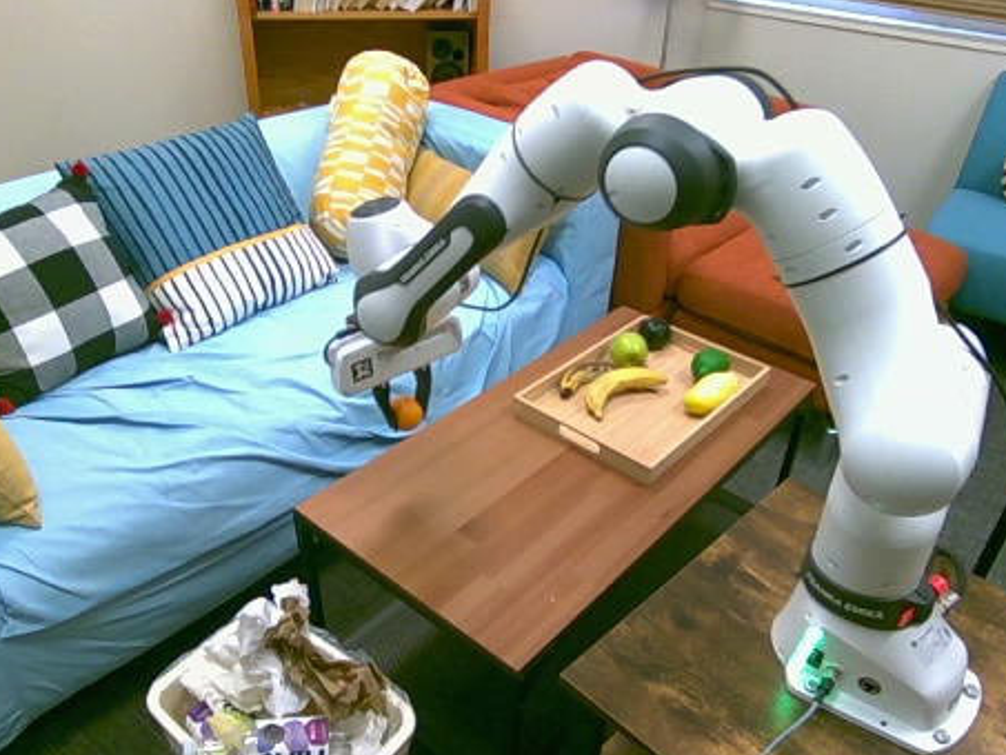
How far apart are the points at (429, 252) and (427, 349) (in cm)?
30.2
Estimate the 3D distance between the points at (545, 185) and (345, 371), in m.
0.424
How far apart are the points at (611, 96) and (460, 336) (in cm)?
50.5
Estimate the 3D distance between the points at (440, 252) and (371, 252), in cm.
17.6
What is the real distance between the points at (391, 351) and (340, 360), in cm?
7.8
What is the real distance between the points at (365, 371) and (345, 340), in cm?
5.4
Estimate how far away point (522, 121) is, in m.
0.911
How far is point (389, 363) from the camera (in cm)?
123.0
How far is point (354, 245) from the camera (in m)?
1.114
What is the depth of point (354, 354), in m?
1.189
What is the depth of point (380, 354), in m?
1.217
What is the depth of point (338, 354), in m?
1.184
